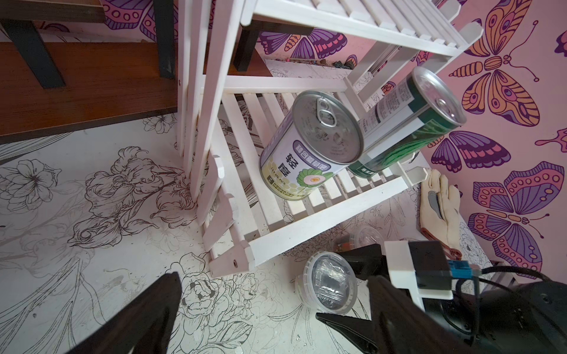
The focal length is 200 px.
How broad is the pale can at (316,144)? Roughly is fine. around 6 centimetres
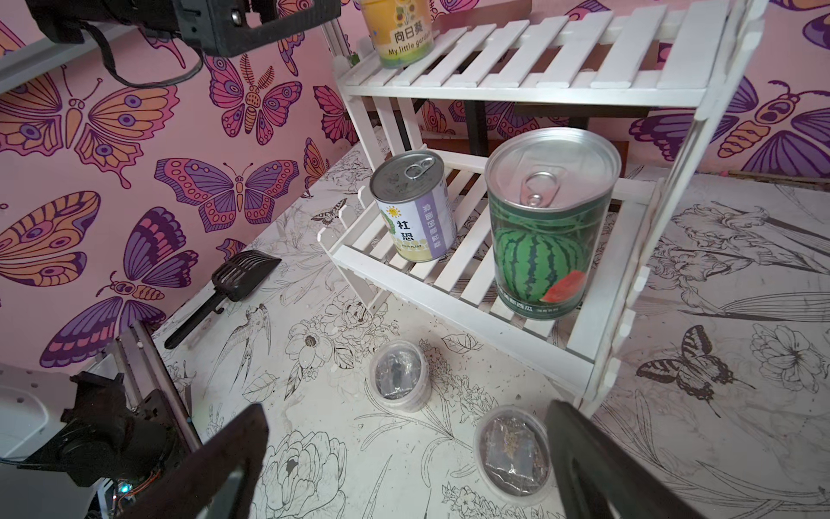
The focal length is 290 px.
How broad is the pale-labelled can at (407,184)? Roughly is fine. around 7 centimetres
